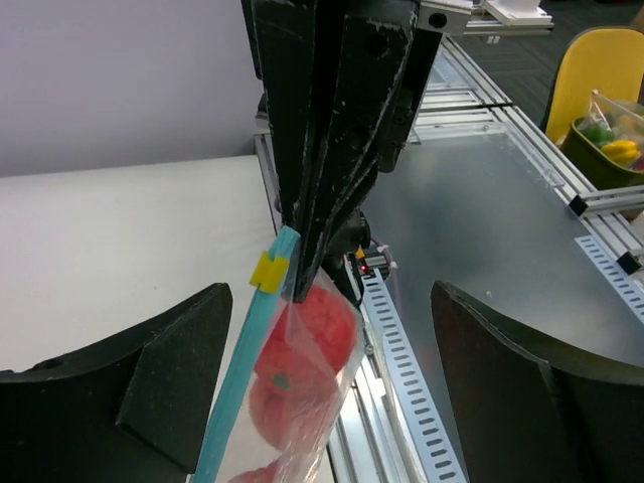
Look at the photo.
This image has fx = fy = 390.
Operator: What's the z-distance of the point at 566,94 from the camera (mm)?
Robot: 1257 millimetres or so.
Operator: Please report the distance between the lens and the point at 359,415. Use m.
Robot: Roughly 0.434 metres.
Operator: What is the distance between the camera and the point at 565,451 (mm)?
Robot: Estimated at 64 millimetres.
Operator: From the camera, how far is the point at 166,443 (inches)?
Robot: 3.6 inches from the camera.
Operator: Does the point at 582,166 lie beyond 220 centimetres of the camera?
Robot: nope
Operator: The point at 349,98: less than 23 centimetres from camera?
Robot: yep
